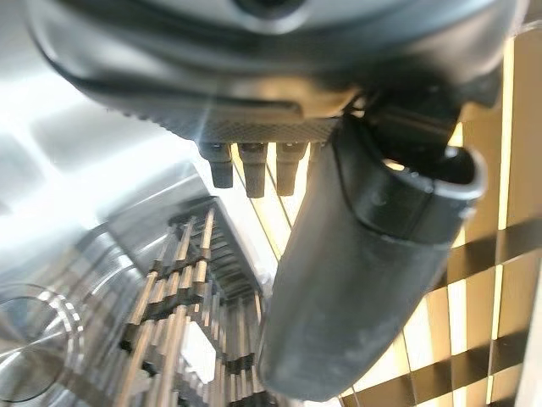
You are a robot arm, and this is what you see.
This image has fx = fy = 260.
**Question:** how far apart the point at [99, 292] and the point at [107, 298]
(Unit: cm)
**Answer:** 1.6 cm

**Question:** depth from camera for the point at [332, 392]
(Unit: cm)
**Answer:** 8.1 cm

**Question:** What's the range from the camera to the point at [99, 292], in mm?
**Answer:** 389 mm

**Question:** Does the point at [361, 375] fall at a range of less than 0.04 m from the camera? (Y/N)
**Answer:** N

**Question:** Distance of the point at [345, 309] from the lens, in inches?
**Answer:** 2.5 in

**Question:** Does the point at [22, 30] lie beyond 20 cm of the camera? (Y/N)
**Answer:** Y

